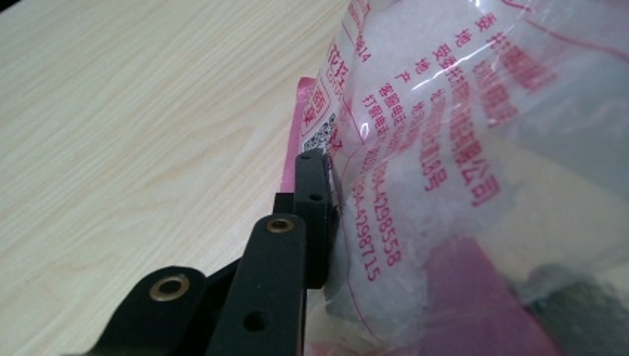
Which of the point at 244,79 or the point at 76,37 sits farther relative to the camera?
the point at 76,37

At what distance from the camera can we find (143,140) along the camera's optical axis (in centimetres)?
19.7

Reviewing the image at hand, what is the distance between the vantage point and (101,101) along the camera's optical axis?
22.5cm

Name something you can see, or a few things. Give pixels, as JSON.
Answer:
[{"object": "bag", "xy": [459, 149]}]

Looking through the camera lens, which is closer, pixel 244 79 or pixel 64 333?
pixel 64 333

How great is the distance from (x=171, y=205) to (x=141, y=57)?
0.141 m

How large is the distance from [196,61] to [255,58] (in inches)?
1.78

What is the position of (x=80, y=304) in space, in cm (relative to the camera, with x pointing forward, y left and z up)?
(15.1, 11.0, -6.0)

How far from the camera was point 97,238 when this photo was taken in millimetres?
168

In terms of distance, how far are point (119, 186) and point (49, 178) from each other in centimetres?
5.5

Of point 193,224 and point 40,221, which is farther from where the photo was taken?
point 40,221

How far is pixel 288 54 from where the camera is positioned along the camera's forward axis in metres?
0.209

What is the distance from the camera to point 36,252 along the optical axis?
0.171 meters

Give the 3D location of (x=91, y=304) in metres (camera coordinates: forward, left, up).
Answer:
(0.149, 0.105, -0.059)

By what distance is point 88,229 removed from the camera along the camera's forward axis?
17.2 centimetres

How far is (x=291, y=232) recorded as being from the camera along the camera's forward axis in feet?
0.235

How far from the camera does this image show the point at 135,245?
6.33 inches

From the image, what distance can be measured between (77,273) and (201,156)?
3.29 inches
